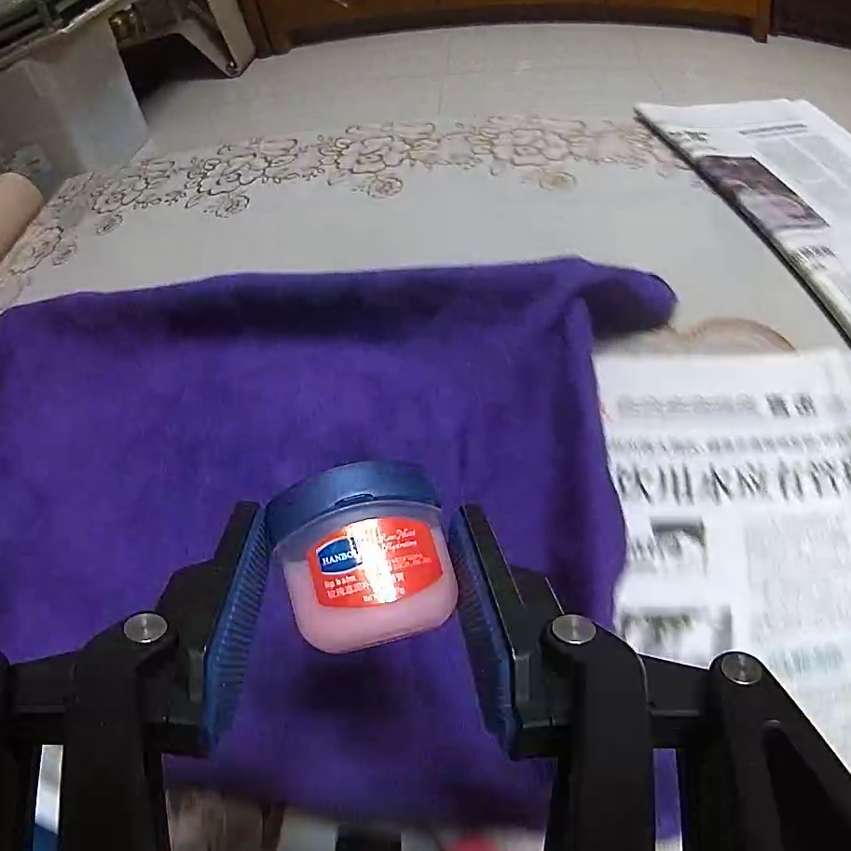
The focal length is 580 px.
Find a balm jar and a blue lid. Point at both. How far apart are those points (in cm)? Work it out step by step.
Balm jar: at (360, 543), depth: about 10.6 cm
Blue lid: at (313, 497), depth: about 11.1 cm
Offset across the image: about 1.2 cm
Depth offset = 11.1 - 10.6 = 0.5 cm
Distance = sqrt(offset across the image^2 + depth offset^2) = sqrt(1.2^2 + 0.5^2) = 1.3 cm
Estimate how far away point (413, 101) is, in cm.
135.5
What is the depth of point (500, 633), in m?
0.076
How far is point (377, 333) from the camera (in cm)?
26.2
